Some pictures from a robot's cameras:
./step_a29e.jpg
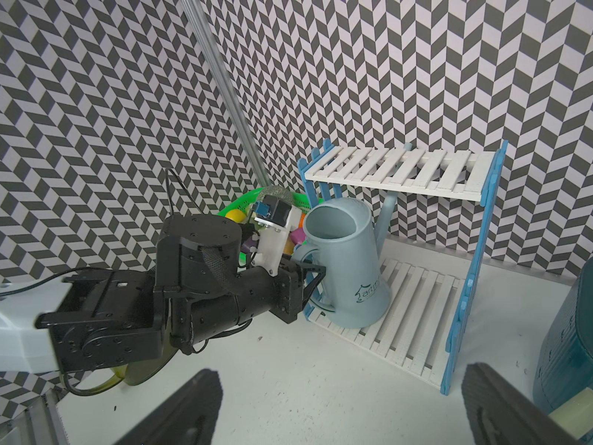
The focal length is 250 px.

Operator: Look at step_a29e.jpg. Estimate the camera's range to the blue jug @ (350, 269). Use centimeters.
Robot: 36 cm from the camera.
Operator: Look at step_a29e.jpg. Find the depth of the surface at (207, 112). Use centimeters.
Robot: 71 cm from the camera.
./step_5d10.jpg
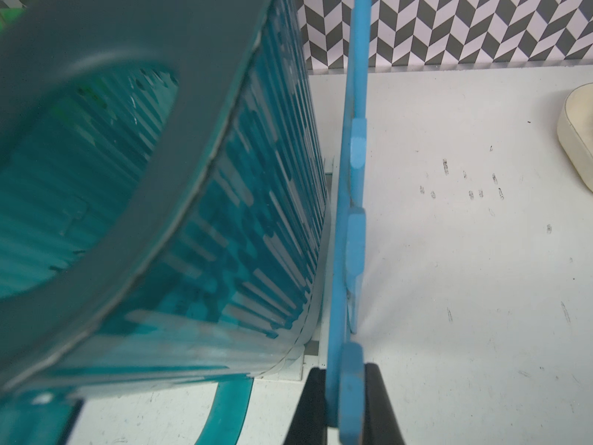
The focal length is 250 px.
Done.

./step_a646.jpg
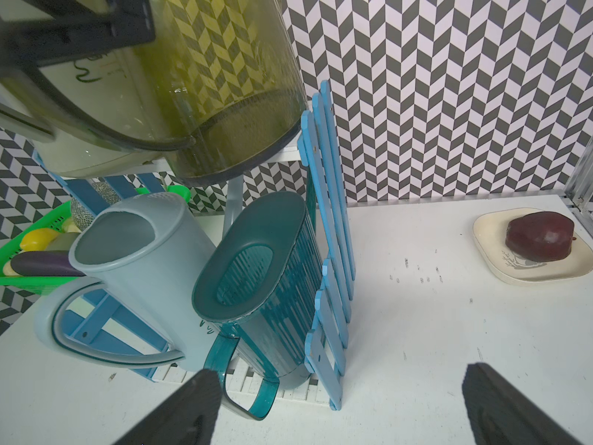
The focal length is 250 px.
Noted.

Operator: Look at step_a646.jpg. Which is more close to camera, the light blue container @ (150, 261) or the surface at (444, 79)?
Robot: the light blue container @ (150, 261)
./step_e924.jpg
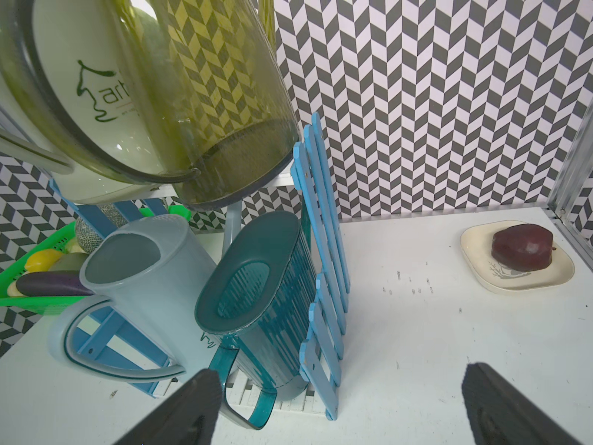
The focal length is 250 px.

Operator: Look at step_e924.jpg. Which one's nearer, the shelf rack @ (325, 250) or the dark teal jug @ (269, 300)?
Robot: It's the dark teal jug.
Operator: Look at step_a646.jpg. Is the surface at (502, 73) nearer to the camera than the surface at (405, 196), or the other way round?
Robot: Going with the surface at (502, 73).
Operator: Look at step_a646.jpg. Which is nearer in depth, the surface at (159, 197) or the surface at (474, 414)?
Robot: Should be the surface at (474, 414).
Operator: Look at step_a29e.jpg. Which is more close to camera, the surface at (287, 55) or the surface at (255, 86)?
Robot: The surface at (287, 55) is nearer the lens.
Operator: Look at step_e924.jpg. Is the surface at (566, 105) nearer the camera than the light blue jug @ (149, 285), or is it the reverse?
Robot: That would be the light blue jug @ (149, 285).
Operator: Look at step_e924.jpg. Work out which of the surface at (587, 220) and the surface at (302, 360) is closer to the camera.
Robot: the surface at (302, 360)
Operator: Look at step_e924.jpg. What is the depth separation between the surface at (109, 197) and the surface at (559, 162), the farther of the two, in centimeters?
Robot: Close to 21 cm.
